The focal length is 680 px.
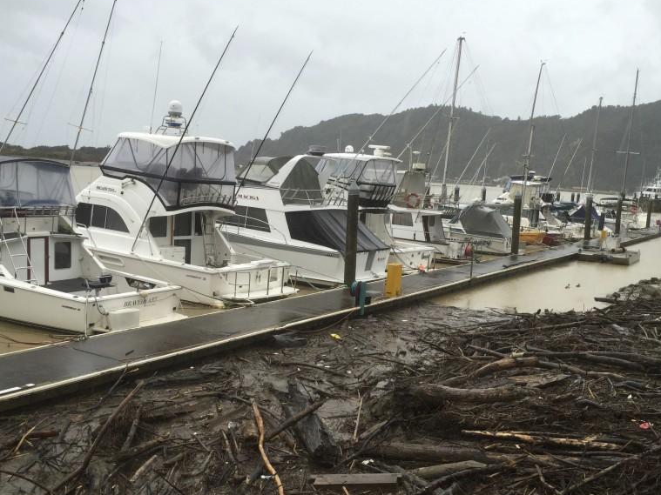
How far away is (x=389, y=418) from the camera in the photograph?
7619 millimetres

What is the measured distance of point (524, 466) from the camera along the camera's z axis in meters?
6.11

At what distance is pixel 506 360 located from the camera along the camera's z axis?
9.15 metres

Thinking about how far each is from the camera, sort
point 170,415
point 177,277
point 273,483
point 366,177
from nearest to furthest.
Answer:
point 273,483
point 170,415
point 177,277
point 366,177

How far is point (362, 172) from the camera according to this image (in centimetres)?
2293

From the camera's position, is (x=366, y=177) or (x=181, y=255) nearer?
(x=181, y=255)

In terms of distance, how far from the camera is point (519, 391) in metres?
7.69

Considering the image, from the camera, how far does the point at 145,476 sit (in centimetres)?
652

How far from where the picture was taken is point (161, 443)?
7058 millimetres

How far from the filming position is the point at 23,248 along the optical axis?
45.6 ft

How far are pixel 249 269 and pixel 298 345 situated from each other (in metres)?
4.84

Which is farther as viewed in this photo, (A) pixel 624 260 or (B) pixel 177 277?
(A) pixel 624 260

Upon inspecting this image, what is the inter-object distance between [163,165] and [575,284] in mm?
14622

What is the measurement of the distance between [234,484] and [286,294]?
10.6 metres

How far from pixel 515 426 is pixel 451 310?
9.31 metres

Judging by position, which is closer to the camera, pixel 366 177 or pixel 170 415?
pixel 170 415

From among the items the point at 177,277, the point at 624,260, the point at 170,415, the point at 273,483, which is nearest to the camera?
the point at 273,483

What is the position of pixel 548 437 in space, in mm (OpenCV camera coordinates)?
(2130, 1858, 6627)

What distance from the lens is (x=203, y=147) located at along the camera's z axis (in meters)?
17.0

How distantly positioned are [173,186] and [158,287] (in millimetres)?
3727

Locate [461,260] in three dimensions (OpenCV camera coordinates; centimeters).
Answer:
(534, 54, 2794)

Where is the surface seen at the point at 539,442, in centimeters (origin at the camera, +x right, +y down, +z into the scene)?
(201, 188, 653)

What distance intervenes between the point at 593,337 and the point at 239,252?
36.6 feet
